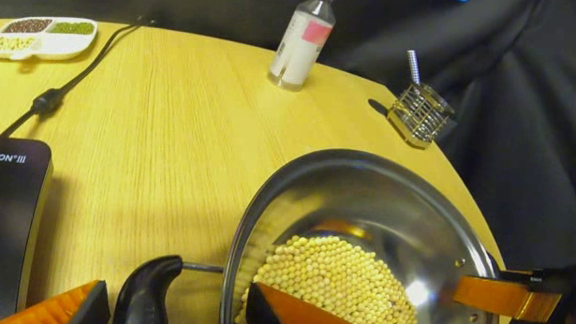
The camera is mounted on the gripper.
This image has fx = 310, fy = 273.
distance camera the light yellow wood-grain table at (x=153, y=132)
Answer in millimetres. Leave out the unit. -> 261
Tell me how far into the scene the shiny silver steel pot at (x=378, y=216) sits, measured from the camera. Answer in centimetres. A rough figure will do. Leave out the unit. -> 26
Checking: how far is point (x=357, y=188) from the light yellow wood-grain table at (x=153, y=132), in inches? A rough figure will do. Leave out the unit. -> 8
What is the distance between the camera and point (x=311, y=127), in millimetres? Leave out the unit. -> 394
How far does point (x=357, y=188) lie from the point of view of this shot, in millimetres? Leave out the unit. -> 237
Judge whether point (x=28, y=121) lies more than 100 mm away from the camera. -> Yep.
